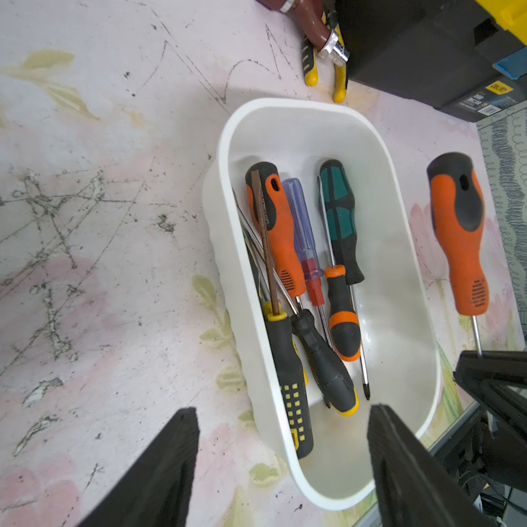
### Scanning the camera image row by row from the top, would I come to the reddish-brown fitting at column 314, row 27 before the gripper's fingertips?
Yes.

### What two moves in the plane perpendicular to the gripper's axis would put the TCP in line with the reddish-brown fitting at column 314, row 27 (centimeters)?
It's 3.0 centimeters to the right and 14.4 centimeters up in the gripper's frame.

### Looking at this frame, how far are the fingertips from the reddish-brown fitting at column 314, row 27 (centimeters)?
32.0 centimeters away.

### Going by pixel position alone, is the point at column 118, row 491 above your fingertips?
No.

